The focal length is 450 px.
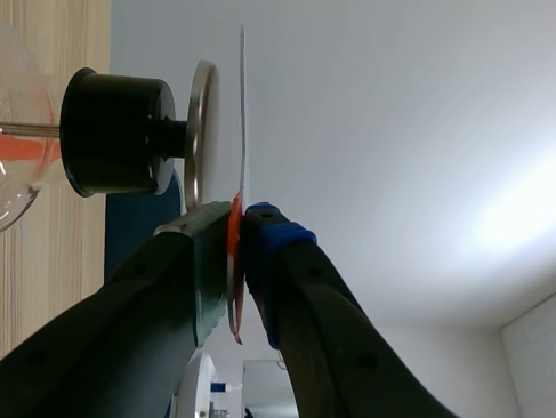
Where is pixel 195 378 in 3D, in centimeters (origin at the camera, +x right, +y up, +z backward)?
(-40.3, -83.2, -219.3)

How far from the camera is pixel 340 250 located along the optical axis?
6.483 ft

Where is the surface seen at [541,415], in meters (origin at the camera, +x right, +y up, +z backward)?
(1.394, -1.090, -2.320)

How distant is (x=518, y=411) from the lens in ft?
8.190

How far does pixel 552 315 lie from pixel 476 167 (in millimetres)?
1350

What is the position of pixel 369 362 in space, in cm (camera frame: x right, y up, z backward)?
(1.4, -2.3, -6.7)

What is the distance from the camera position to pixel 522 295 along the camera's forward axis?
2.328m

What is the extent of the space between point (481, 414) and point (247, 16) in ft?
8.170

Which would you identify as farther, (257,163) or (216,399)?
(216,399)

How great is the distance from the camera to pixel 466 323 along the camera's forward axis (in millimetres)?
2683

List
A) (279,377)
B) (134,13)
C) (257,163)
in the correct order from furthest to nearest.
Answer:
1. (279,377)
2. (257,163)
3. (134,13)

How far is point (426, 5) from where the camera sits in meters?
0.998

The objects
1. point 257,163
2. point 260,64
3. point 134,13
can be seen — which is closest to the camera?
point 134,13

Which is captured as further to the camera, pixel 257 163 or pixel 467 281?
pixel 467 281

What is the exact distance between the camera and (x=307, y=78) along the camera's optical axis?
3.879 ft

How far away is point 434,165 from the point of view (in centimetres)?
146.9

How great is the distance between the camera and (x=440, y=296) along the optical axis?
2.375 m

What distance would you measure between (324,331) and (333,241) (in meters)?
1.861

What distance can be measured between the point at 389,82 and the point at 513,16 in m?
0.319

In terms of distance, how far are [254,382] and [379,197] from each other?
162.5cm

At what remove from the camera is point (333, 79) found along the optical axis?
118.5 cm

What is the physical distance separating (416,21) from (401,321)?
2021 millimetres

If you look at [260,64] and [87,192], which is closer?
[87,192]
